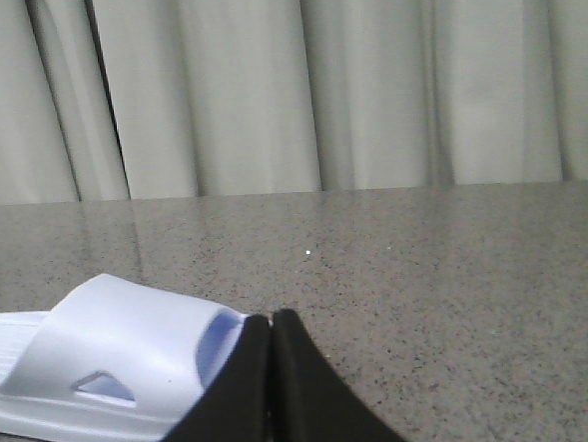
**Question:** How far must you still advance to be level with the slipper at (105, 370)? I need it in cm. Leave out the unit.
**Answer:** 9.4

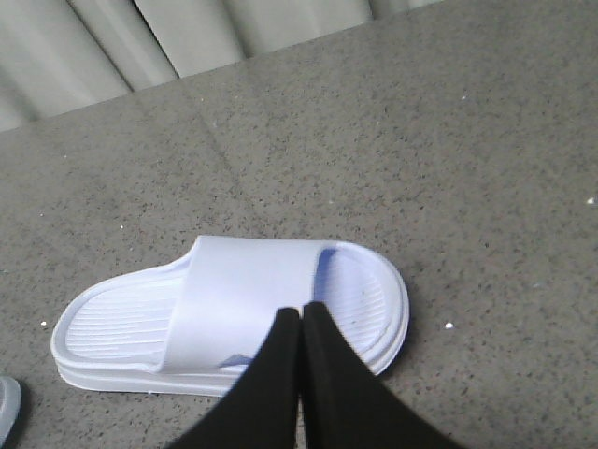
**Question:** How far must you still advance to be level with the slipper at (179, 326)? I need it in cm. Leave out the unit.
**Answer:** 11.2

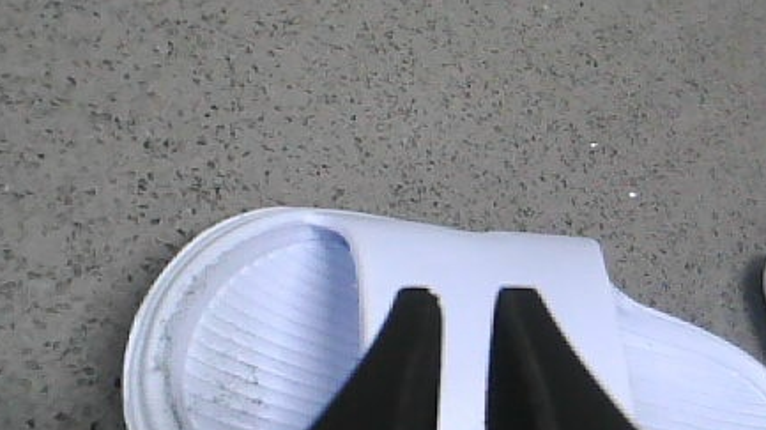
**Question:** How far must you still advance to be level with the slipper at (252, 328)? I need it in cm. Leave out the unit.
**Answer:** 9.7

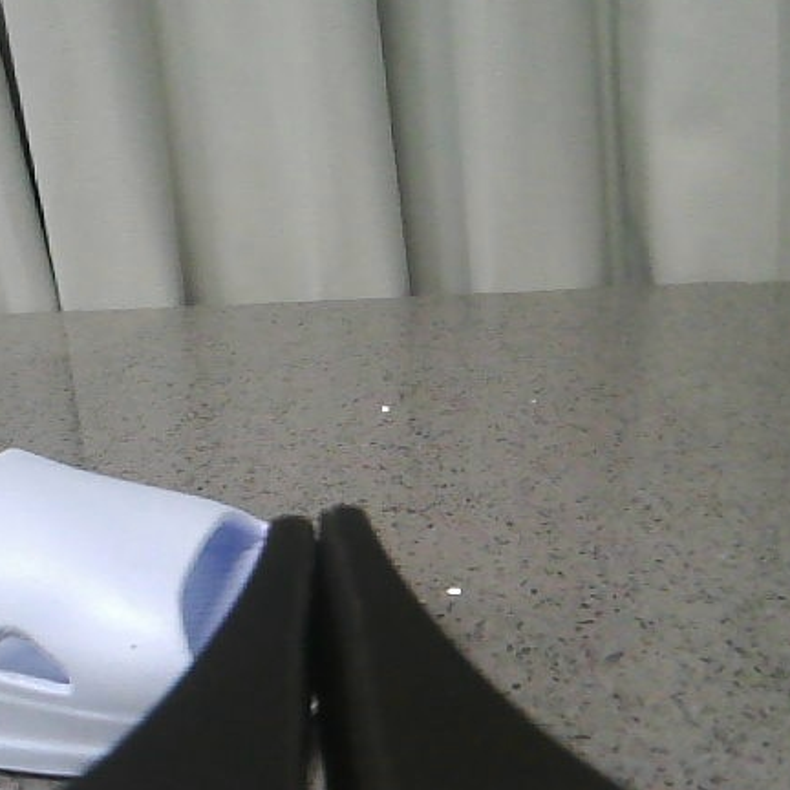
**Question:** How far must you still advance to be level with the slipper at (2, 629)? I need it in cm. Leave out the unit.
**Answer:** 9.4

